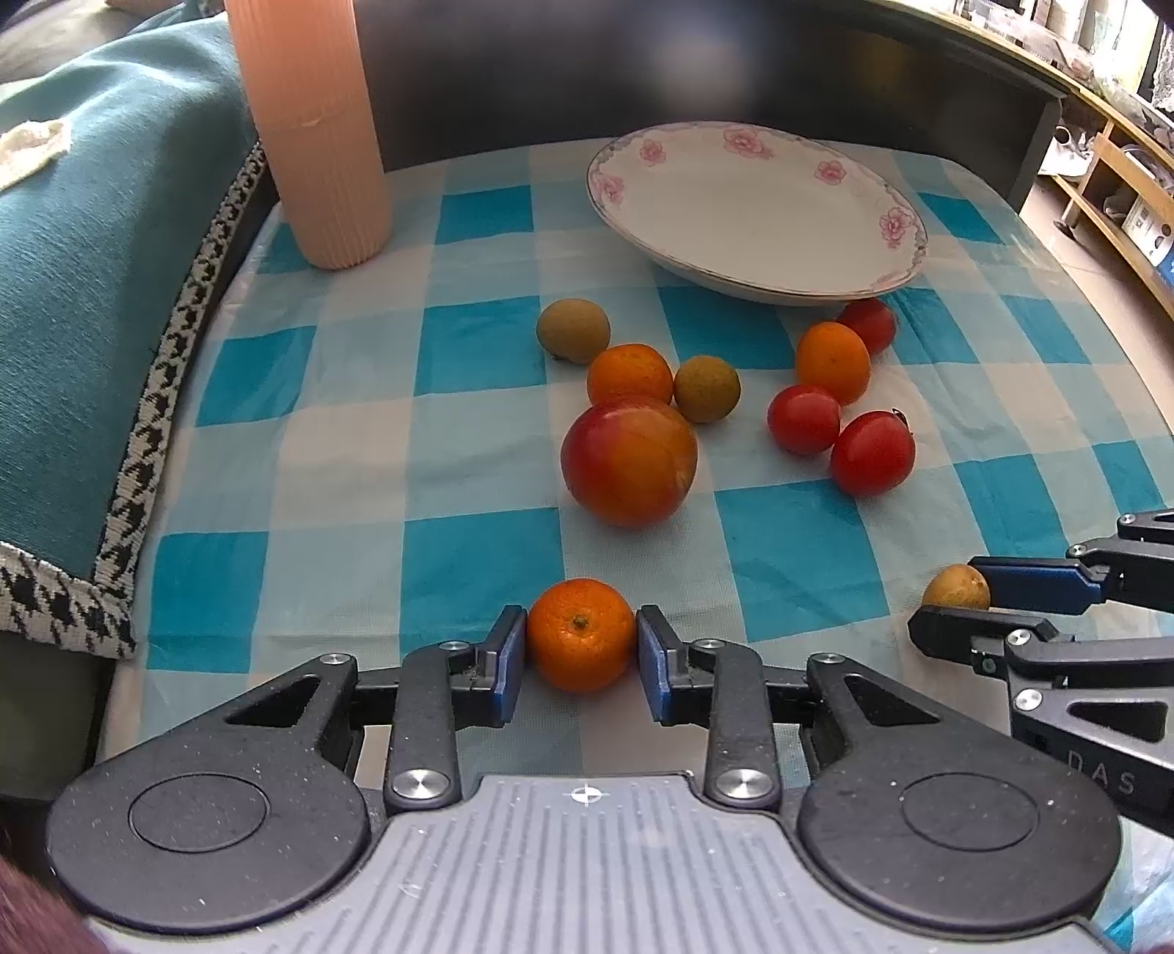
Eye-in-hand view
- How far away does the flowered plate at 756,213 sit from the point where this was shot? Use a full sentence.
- The distance between the lens and the flowered plate at 756,213 is 27.4cm.
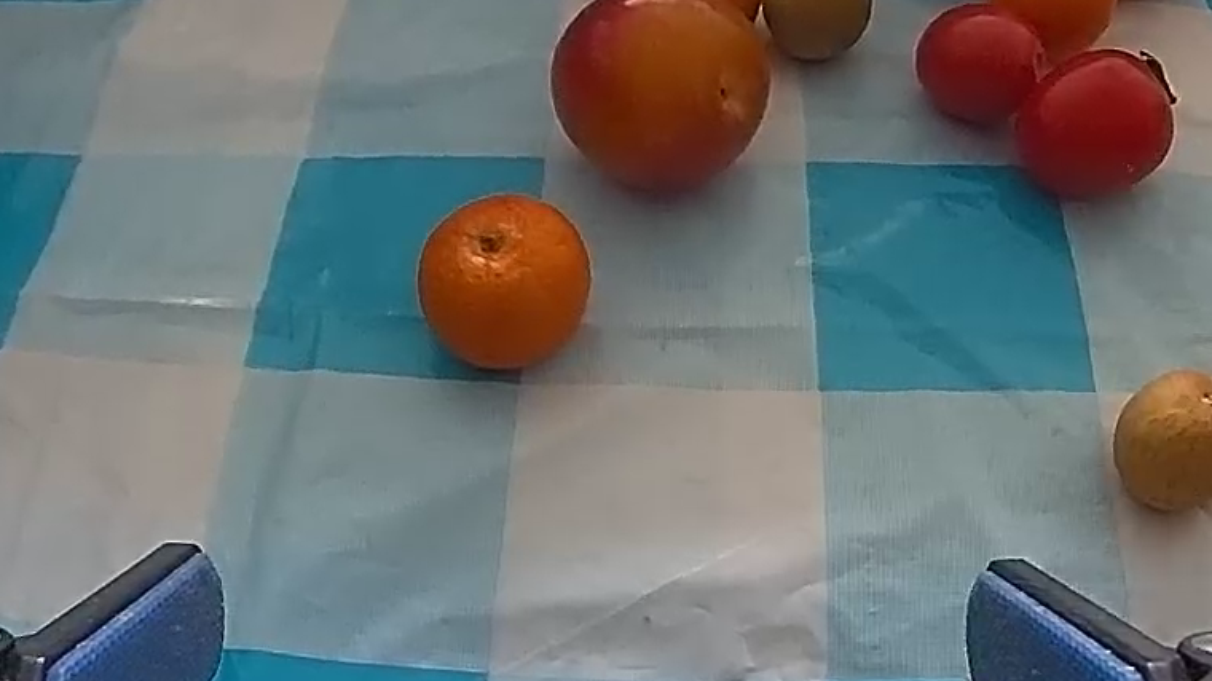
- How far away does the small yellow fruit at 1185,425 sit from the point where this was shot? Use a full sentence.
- The distance between the lens and the small yellow fruit at 1185,425 is 19.2cm.
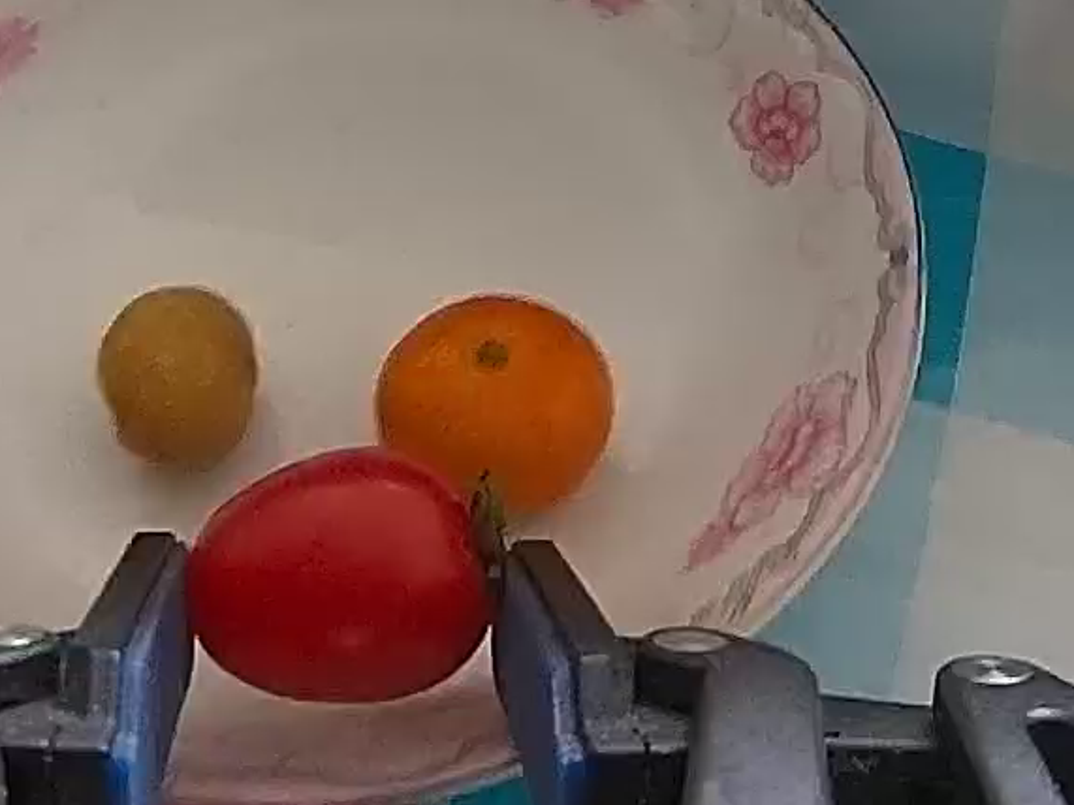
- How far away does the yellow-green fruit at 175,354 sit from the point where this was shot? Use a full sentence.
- The distance between the lens and the yellow-green fruit at 175,354 is 20.1cm.
